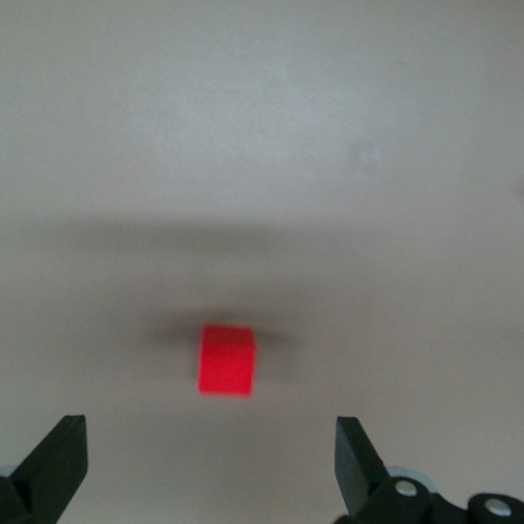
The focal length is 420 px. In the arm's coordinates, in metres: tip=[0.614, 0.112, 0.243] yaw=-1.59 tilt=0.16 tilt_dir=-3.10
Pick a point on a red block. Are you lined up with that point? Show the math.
Red block: at (227, 352)
Where the gripper would land: (225, 268)
Offset right in the picture ≈ 0.001 m
Offset up in the picture ≈ -0.064 m
Picture right, in the arm's axes = (cos(yaw), sin(yaw)) = (cos(-1.59), sin(-1.59)) = (-0.019, -1.000)
Picture up, in the arm's axes = (-sin(yaw), cos(yaw)) = (1.000, -0.019)
Move = offset right × picture right + offset up × picture up = 0.001 × (-0.019, -1.000) + (-0.064) × (1.000, -0.019) = (-0.064, 0.000) m
Goal = tip + move = (0.614, 0.112) + (-0.064, 0.000) = (0.550, 0.112) m
Distance to move = √((-0.064)² + 0.000²) = 0.064 m
Lined up (within 0.02 m)? 0.064 ≥ 0.02, so no
